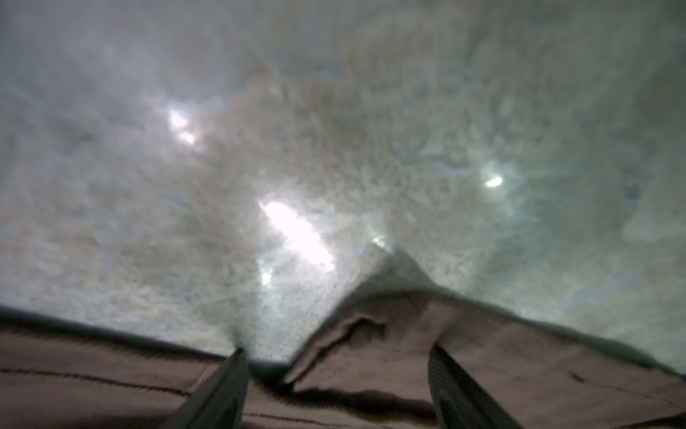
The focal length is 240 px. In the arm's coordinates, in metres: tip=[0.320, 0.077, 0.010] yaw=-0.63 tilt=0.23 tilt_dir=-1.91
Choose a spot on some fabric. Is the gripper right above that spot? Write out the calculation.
Fabric: pixel (72, 380)
Going straight down, the gripper lands at: (335, 360)
Error right in the image ≈ -0.097 m
Error up in the image ≈ 0.000 m
Image right, in the arm's axes = (cos(yaw), sin(yaw)) = (cos(-0.63), sin(-0.63)) = (0.808, -0.589)
Image up, in the arm's axes = (-sin(yaw), cos(yaw)) = (0.589, 0.808)
Move = error right · image right + error up · image up = -0.097 · (0.808, -0.589) + 0.000 · (0.589, 0.808) = (-0.078, 0.057) m
Target = tip + move = (0.320, 0.077) + (-0.078, 0.057) = (0.242, 0.134) m
Distance to move = √((-0.078)² + 0.057²) = 0.097 m
Lined up (within 0.02 m)? 0.097 ≥ 0.02, so no
